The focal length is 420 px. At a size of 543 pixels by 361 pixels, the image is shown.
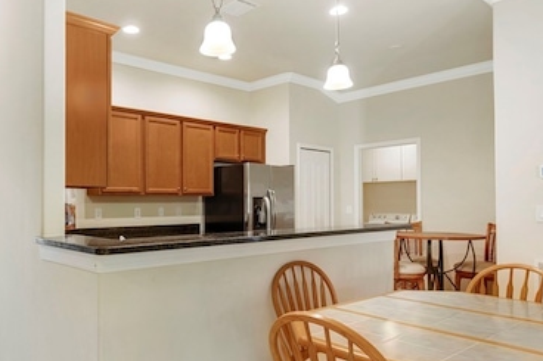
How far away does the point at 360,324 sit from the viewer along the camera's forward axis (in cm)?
180

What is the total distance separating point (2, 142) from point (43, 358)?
1.38 metres

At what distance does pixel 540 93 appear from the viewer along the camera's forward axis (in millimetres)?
3728

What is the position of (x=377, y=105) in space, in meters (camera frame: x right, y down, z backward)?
(1.43, -1.06, -6.51)

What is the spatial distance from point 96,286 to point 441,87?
17.8ft

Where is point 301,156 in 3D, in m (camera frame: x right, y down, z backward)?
(0.36, -0.31, -5.99)

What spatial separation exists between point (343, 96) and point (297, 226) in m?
2.11

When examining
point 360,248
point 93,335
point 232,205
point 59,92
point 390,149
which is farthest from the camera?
point 390,149

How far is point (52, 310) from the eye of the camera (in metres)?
1.84

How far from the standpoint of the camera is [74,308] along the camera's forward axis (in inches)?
66.1

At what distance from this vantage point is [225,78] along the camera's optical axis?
5862 mm

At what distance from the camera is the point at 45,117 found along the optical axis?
6.46ft

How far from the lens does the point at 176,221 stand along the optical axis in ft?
16.9

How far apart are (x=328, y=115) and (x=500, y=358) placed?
5261 millimetres

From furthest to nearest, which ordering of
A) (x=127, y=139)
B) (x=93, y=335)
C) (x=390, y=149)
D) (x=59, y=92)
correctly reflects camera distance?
1. (x=390, y=149)
2. (x=127, y=139)
3. (x=59, y=92)
4. (x=93, y=335)

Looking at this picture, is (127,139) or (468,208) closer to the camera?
(127,139)

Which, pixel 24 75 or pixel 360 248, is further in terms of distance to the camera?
pixel 360 248

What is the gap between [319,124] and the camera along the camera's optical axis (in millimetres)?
6319

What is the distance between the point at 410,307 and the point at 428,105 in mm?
4405

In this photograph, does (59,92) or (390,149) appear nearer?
(59,92)

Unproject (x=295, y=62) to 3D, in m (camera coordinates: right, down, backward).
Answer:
(0.25, -1.43, -5.41)

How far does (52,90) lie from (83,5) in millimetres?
1959

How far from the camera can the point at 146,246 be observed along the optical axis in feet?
5.43
